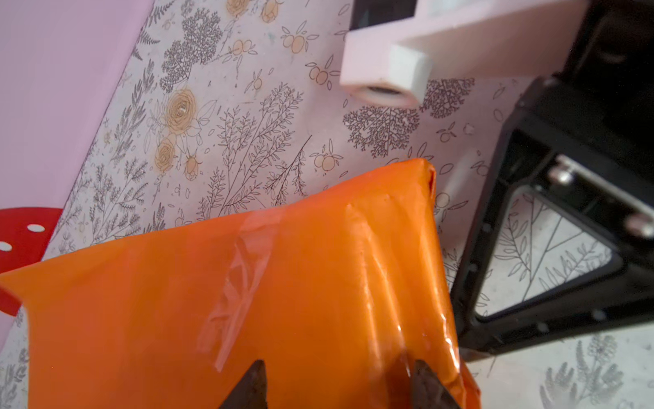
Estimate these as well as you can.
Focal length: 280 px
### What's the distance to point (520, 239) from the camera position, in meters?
approx. 0.137 meters

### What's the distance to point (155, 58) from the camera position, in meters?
approx. 0.288 meters

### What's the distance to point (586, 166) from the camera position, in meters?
approx. 0.063 meters

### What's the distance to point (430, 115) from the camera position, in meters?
approx. 0.164 meters

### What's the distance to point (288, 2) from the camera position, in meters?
approx. 0.223 meters

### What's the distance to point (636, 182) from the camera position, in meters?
approx. 0.059 meters

